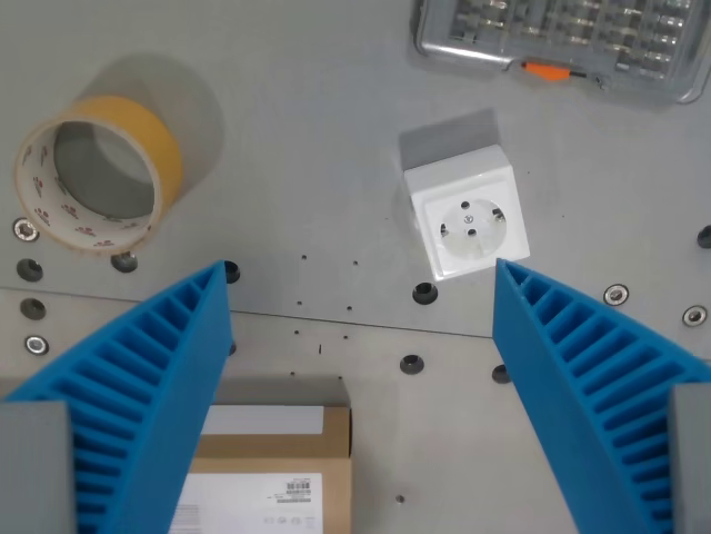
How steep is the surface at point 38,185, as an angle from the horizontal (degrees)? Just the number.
89
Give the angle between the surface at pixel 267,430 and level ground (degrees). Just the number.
89
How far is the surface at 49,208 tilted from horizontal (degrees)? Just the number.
89
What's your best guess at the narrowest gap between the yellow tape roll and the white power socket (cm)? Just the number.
14.1
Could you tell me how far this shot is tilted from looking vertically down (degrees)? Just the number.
26
